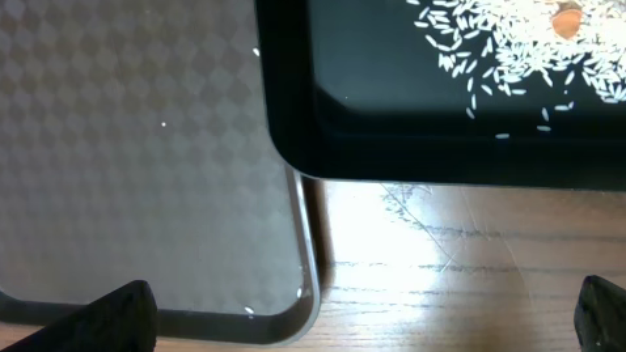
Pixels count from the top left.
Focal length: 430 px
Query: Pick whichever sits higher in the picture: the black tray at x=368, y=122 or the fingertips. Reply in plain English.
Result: In the picture, the black tray at x=368, y=122 appears higher than the fingertips.
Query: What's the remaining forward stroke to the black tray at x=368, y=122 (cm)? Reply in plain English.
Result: Something like 14.0 cm.
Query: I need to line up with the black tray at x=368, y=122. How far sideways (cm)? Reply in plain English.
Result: Just about 0.5 cm right.
